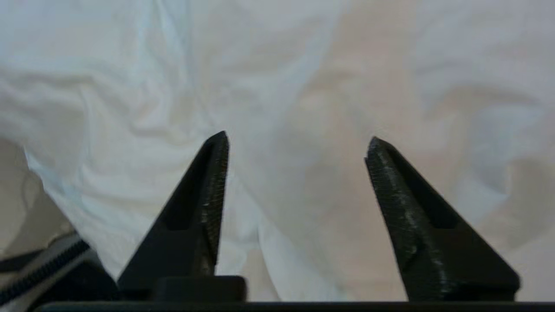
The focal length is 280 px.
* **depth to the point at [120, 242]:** 34.1 centimetres
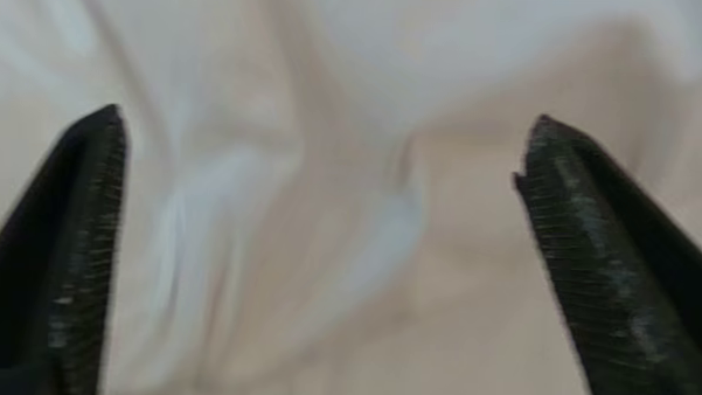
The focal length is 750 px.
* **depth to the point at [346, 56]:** 27.9 centimetres
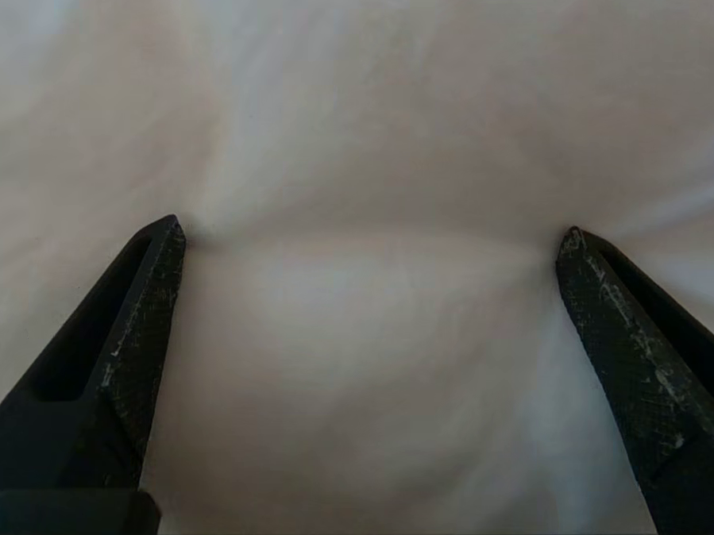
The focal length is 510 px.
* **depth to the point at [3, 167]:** 13.8 centimetres
